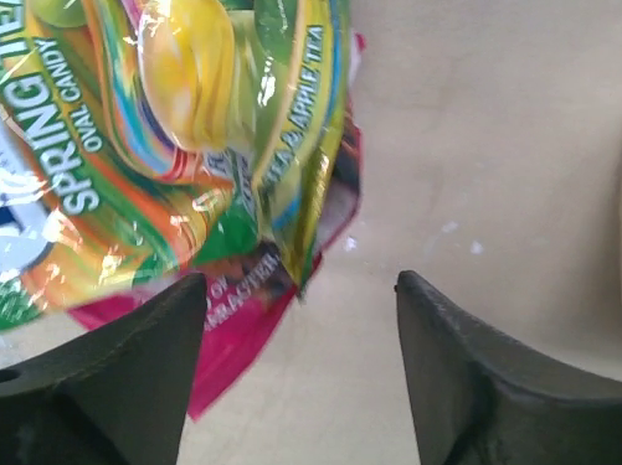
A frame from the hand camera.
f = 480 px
To put the pink packet seen at (235, 351) on the opposite side of the green packet seen at (135, 109) in the camera's view, should it be moved left or right?
Answer:
left
Which way should the gripper move sideways to back away from the green packet seen at (135, 109), right or left, from the camera's view?
Answer:
right
Sweeping your gaze up the frame from its lower edge, which would you notice first, the pink packet seen at (235, 351) or the green packet seen at (135, 109)?
Answer:
the pink packet
Working up from the photo's lower edge, would the pink packet seen at (235, 351) be met later than the green packet seen at (135, 109)?
Answer:
no
